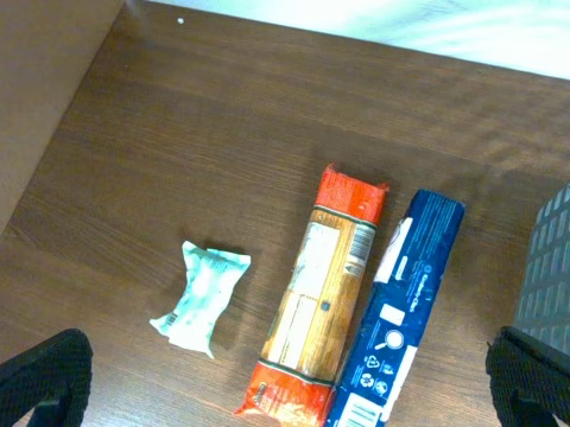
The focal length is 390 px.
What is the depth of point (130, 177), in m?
0.532
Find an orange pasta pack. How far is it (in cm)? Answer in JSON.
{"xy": [320, 291], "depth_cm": 42.8}
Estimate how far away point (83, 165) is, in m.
0.545
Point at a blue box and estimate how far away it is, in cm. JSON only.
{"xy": [397, 314], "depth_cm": 37.8}
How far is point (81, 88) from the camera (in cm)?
58.6
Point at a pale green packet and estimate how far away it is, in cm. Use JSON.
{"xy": [202, 297], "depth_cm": 43.9}
